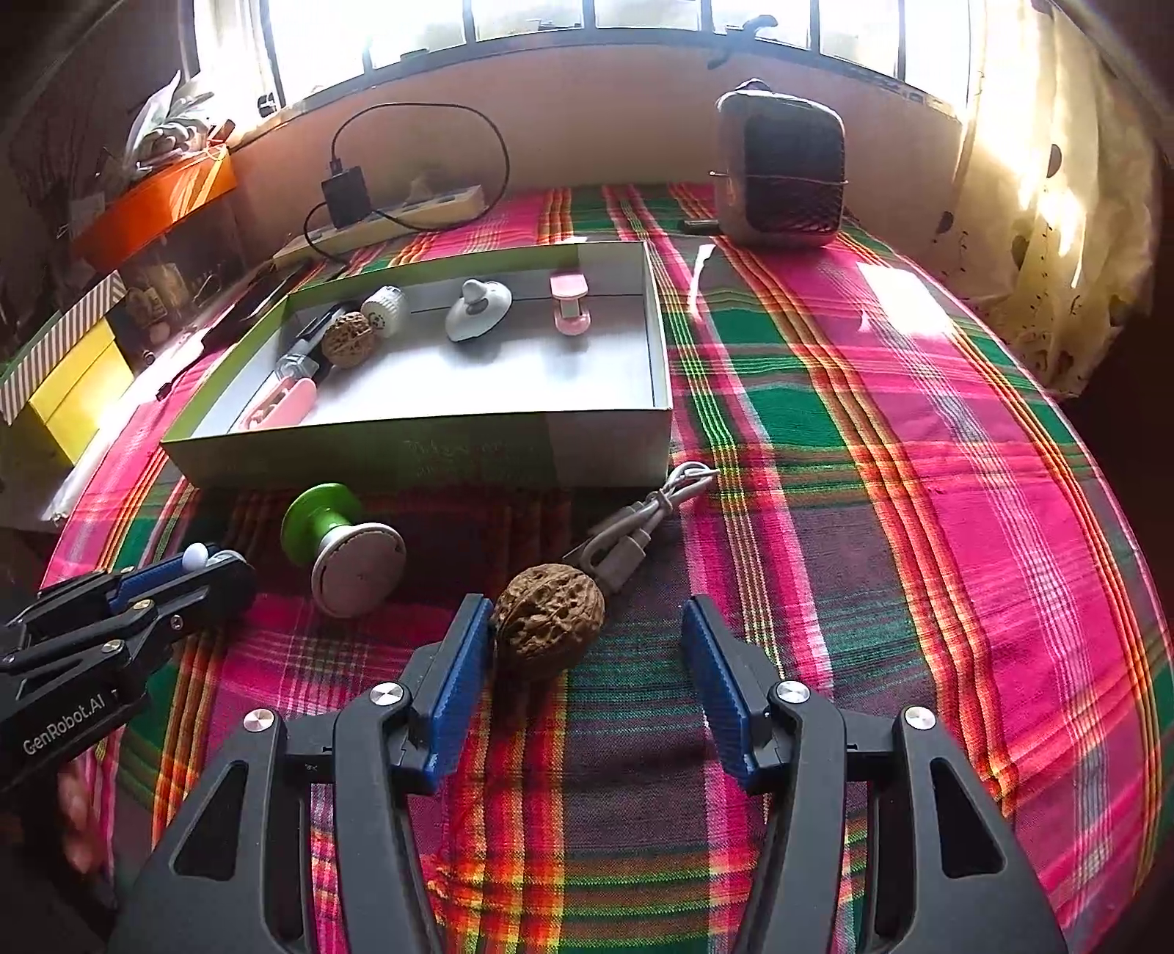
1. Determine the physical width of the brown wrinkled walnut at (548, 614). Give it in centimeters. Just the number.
2.8
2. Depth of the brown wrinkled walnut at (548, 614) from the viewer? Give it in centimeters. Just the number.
10.8
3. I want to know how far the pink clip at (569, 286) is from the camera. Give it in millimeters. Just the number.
208
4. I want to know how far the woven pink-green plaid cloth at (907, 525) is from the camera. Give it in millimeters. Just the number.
138
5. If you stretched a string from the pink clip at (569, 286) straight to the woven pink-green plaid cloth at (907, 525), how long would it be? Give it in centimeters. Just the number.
18.6
